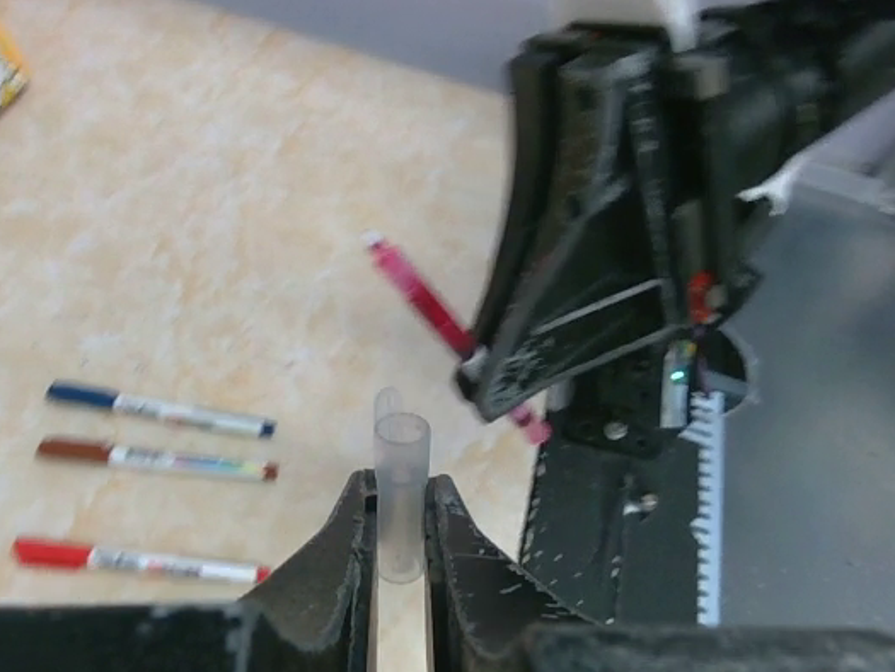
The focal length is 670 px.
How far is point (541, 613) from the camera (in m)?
0.075
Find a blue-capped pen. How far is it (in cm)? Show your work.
Location: (65, 393)
Edge pixels: (49, 389), (273, 431)
Size in pixels = sqrt((273 - 49)^2 + (431 - 389)^2) = 228 px
Actual size: about 14.1 cm
Distance from the camera = focal length * actual size / size in pixels = 670 * 14.1 / 228 = 41.4 cm
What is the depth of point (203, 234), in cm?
50.2
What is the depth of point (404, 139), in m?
0.589
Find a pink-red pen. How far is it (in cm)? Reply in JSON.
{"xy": [391, 261], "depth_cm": 20.9}
